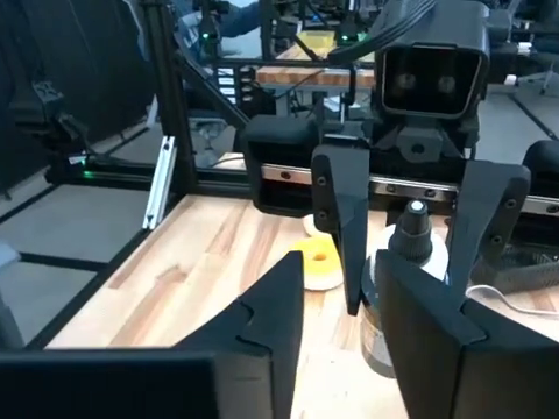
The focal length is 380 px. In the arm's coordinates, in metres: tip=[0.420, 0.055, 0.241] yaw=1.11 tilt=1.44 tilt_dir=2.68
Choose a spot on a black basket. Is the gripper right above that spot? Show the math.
Black basket: pixel (529, 271)
Spot straight below the gripper: below the image
Error right in the image ~ 0.228 m
Error up in the image ~ 0.256 m
Image right, in the arm's axes = (cos(yaw), sin(yaw)) = (cos(1.11), sin(1.11)) = (0.445, 0.896)
Image up, in the arm's axes = (-sin(yaw), cos(yaw)) = (-0.896, 0.445)
Move = error right * image right + error up * image up = 0.228 * (0.445, 0.896) + 0.256 * (-0.896, 0.445) = (-0.128, 0.318) m
New position = tip + move = (0.420, 0.055) + (-0.128, 0.318) = (0.292, 0.373) m
Distance to move = sqrt((-0.128)**2 + 0.318**2) = 0.343 m
Lined up (within 0.02 m)? 0.343 >= 0.02, so no
